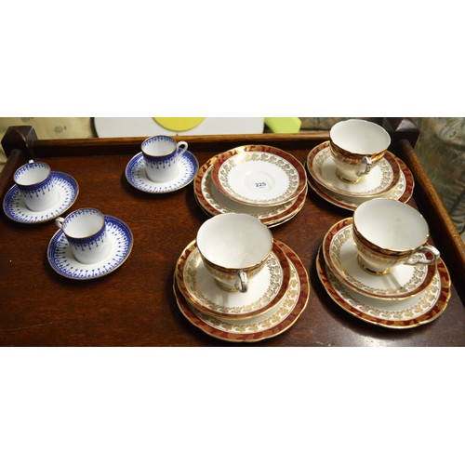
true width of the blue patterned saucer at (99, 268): 106 millimetres
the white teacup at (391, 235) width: 114 millimetres
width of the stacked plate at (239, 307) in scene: 155 millimetres
